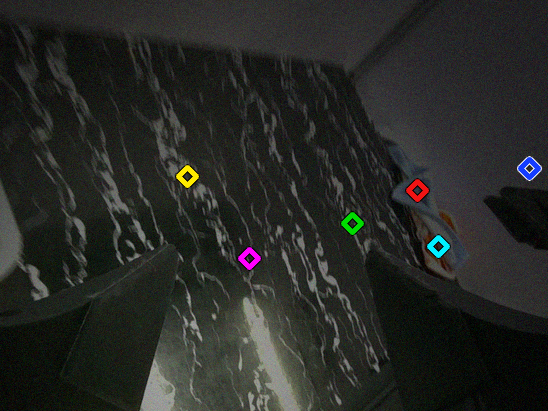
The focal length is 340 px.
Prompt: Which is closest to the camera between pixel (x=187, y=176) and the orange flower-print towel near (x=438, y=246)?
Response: It looks like pixel (x=187, y=176) is nearer.

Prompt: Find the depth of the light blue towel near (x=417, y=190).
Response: The depth is 84.4 centimeters.

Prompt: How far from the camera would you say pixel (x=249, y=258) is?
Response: I'd say 53.6 centimeters.

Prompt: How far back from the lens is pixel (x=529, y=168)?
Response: Pixel (x=529, y=168) sits about 72.2 centimeters away.

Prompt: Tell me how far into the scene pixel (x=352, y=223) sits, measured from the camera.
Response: It's roughly 70.0 centimeters from the lens.

